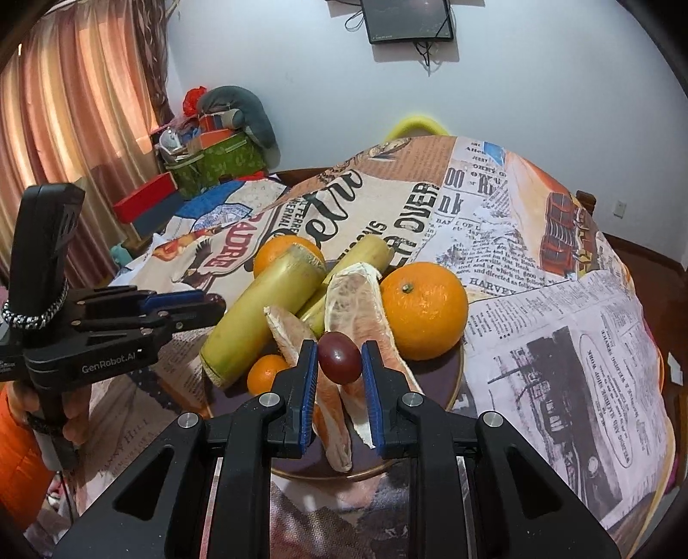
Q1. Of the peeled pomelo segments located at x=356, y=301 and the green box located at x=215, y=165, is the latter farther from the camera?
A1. Yes

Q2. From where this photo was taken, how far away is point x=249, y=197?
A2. 897 mm

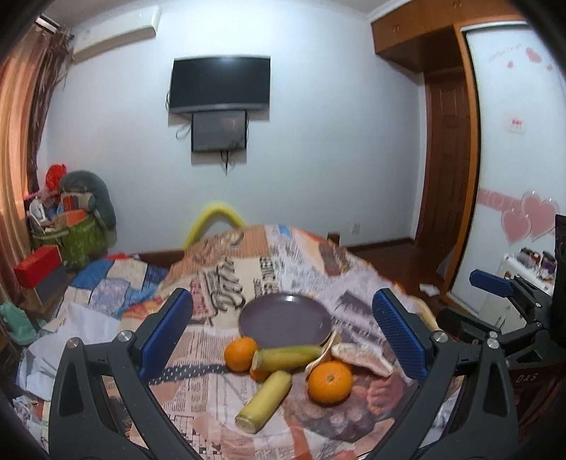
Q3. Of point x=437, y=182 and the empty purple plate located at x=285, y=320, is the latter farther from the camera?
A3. No

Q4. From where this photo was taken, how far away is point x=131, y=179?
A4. 1322 mm

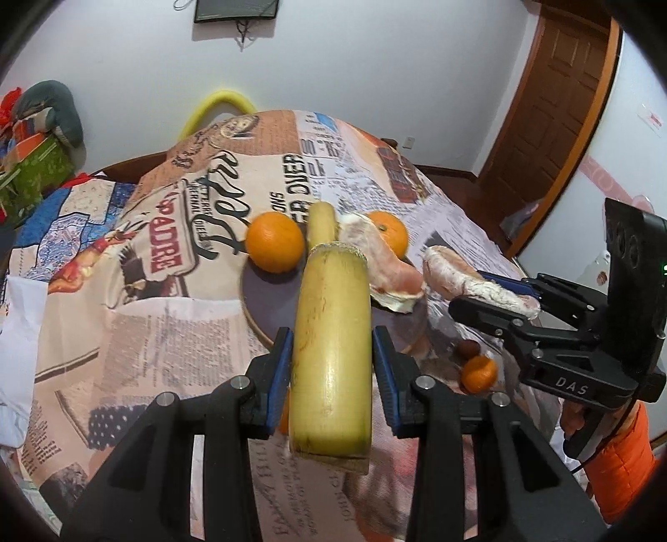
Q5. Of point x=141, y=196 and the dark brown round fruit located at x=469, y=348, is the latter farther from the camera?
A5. No

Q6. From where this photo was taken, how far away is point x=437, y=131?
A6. 1644 mm

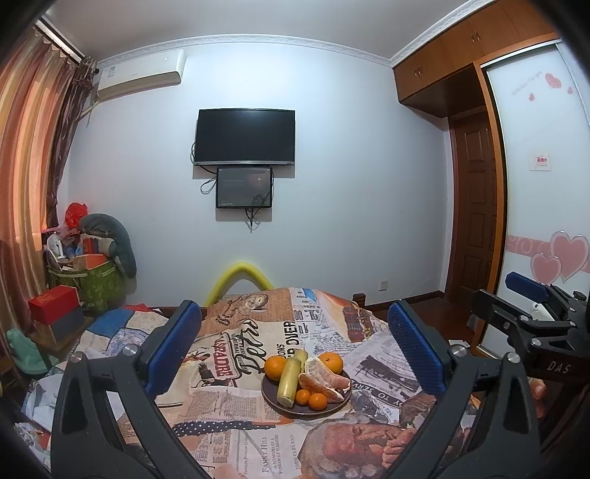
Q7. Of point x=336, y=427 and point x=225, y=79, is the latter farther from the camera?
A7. Yes

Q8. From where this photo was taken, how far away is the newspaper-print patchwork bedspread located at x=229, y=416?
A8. 307 mm

